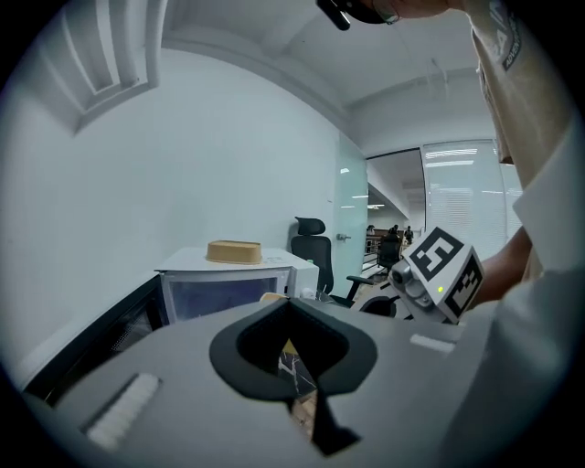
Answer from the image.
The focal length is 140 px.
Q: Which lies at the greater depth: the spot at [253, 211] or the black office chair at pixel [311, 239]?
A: the black office chair at pixel [311, 239]
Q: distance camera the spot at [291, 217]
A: 121.2 centimetres
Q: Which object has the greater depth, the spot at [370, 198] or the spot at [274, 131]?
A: the spot at [370, 198]
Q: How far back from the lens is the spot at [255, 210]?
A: 101.0 centimetres
